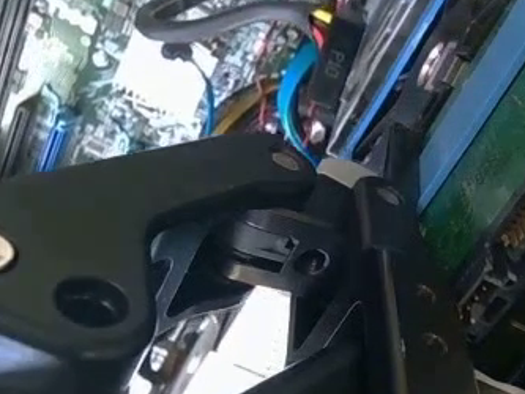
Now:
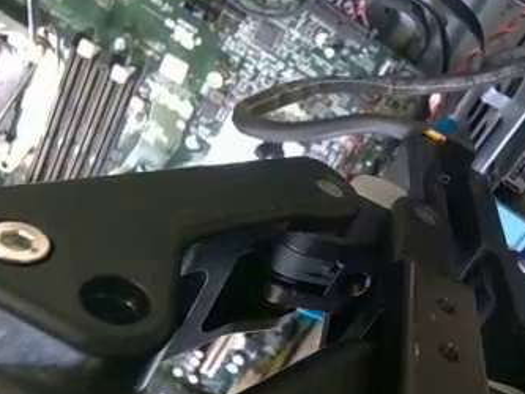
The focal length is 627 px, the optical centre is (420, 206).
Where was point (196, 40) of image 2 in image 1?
out of view
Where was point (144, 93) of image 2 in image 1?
[41, 8]
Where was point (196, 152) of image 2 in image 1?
[104, 69]
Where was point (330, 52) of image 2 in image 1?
out of view
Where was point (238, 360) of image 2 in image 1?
hidden
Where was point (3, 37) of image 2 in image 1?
out of view
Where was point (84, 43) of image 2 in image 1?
out of view
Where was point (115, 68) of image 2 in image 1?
out of view
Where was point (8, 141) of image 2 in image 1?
out of view
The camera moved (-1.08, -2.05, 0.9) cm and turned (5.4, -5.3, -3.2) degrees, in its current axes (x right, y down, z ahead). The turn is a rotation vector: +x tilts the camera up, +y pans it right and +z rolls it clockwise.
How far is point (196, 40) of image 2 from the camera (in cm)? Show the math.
Same point in image 1: out of view, so can't triangulate
Depth ≈ 32.9 cm
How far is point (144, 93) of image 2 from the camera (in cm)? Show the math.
Same point in image 1: (41, 8)
Lens distortion: too large to triangulate
Depth ≈ 34.4 cm
